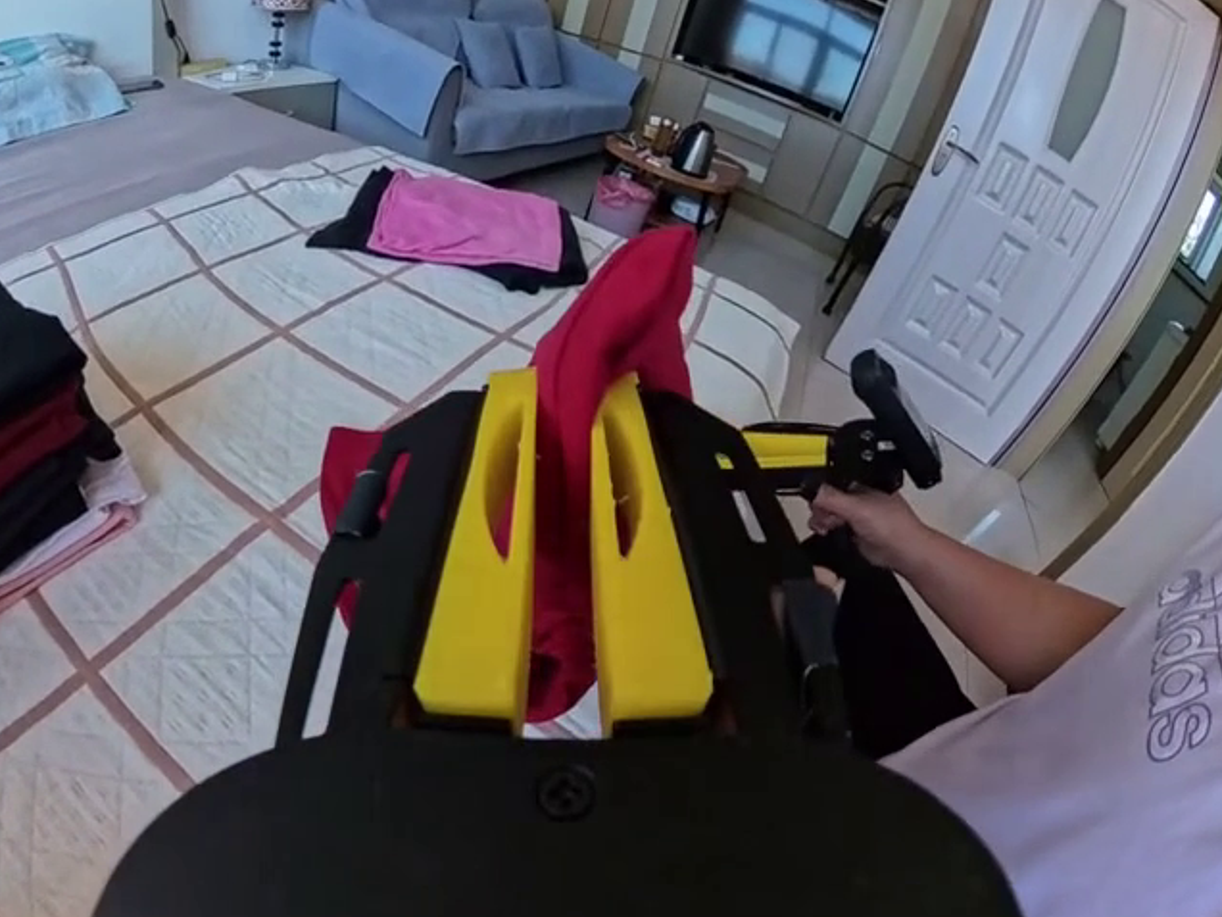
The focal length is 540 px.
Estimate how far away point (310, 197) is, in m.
0.893
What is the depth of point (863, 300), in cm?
197.6
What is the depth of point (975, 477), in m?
1.838
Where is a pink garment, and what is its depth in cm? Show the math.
Position in the image: (423, 218)
Edges: (377, 211), (562, 234)
Size in pixels = √((562 − 377)² + (234 − 211)²) = 186 px
Physical size ≈ 30.4 cm
Depth = focal length × physical size / size in pixels = 540 × 30.4 / 186 = 88.3 cm
